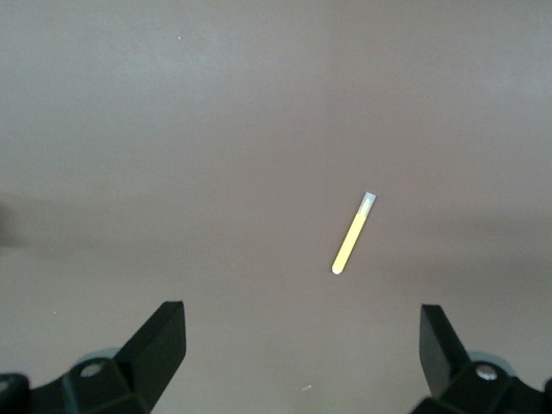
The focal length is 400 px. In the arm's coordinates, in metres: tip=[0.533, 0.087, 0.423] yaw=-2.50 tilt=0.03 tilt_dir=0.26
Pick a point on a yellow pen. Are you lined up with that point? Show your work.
Yellow pen: at (354, 232)
Spot straight below the gripper: (330, 177)
Gap right in the image ≈ 0.034 m
Gap up in the image ≈ -0.083 m
Image right, in the arm's axes = (cos(yaw), sin(yaw)) = (cos(-2.50), sin(-2.50)) = (-0.801, -0.598)
Image up, in the arm's axes = (-sin(yaw), cos(yaw)) = (0.598, -0.801)
Move = gap right * image right + gap up * image up = 0.034 * (-0.801, -0.598) + (-0.083) * (0.598, -0.801) = (-0.077, 0.046) m
New position = tip + move = (0.533, 0.087) + (-0.077, 0.046) = (0.456, 0.133) m
Distance to move = sqrt((-0.077)^2 + 0.046^2) = 0.090 m
Lined up (within 0.02 m)? 0.090 >= 0.02, so no
